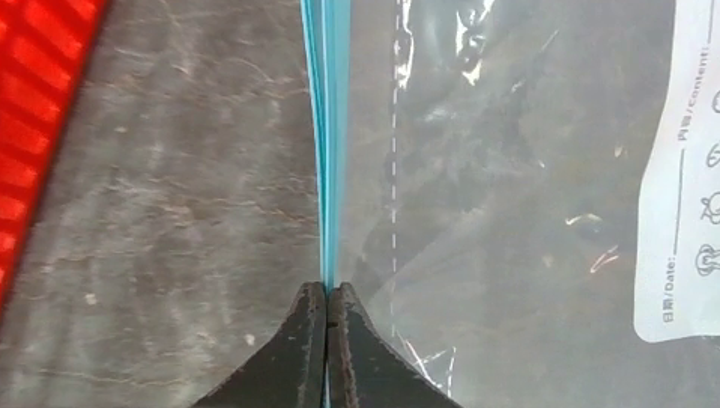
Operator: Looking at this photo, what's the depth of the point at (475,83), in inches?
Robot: 10.8 inches
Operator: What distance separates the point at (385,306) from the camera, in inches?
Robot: 10.3 inches
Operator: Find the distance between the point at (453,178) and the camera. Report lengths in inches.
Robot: 10.6 inches
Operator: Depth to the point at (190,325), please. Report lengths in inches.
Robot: 10.5 inches
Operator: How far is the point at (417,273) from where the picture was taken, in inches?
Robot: 10.3 inches
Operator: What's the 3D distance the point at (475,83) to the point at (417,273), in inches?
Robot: 3.3 inches
